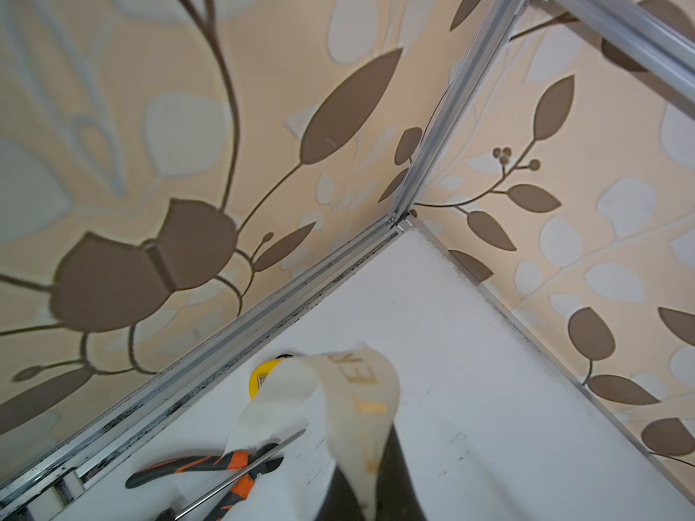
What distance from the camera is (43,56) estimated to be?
0.142m

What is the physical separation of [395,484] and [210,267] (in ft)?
1.080

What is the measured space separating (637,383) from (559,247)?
276 mm

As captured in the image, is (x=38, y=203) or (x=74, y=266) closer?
(x=38, y=203)

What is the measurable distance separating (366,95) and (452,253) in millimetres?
426

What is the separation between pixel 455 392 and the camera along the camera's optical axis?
1.560 feet

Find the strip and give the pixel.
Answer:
(353,396)

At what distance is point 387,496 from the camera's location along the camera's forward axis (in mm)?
61

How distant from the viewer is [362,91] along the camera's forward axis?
30.8 cm

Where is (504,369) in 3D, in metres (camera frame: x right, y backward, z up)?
(0.295, -0.516, -0.189)

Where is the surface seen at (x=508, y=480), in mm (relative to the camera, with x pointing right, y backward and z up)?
(249, -425, -316)

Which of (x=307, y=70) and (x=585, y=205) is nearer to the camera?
(x=307, y=70)

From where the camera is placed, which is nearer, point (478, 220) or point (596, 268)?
point (596, 268)

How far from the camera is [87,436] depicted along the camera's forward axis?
39.3cm

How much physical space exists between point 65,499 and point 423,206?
26.42 inches

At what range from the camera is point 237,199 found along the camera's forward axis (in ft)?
0.976

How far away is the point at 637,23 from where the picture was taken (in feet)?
0.927

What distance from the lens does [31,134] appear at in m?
0.160
